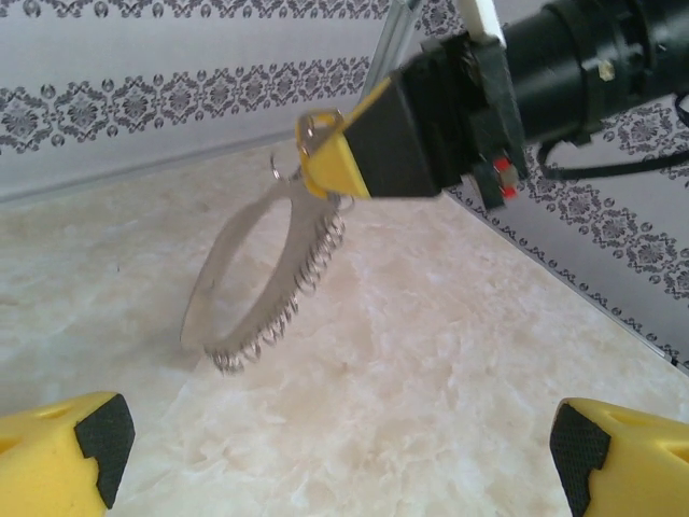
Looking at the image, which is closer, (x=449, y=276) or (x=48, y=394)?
(x=48, y=394)

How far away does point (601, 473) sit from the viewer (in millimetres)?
78

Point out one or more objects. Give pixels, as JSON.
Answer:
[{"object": "keyring", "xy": [210, 282]}]

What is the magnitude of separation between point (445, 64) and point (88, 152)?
46.2cm

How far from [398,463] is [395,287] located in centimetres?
21.0

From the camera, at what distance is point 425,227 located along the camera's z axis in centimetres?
61.9

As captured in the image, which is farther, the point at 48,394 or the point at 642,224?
the point at 642,224

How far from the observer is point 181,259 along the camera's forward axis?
0.451 metres

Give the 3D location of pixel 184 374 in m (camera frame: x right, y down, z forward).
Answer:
(-0.132, 0.097, 0.365)

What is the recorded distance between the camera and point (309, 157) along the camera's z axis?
0.225 metres

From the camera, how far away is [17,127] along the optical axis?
0.424 metres

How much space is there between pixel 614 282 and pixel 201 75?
26.59 inches

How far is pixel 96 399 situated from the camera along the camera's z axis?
0.087m

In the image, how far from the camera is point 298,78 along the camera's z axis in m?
0.665

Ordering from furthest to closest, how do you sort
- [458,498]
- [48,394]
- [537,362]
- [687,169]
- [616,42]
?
[687,169] > [537,362] > [458,498] > [48,394] > [616,42]

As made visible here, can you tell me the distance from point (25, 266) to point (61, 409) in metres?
0.391

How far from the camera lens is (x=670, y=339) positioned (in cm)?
63.2

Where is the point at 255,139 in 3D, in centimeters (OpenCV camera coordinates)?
(-12.8, -19.3, 66.6)
